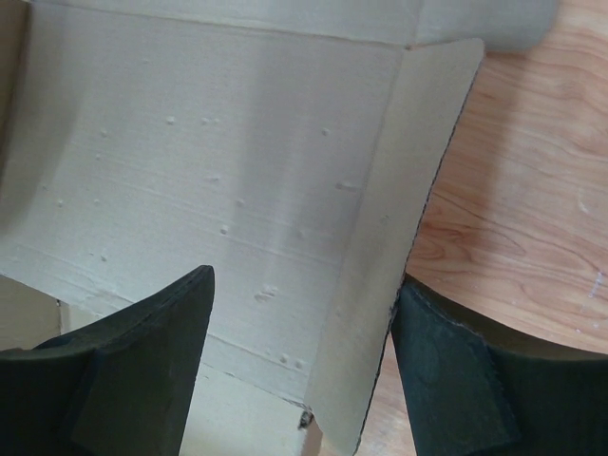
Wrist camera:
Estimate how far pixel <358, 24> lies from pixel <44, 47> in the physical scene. About 20.4 centimeters
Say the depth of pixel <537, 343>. About 7.5 centimeters
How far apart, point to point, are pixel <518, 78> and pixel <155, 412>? About 18.6 centimeters
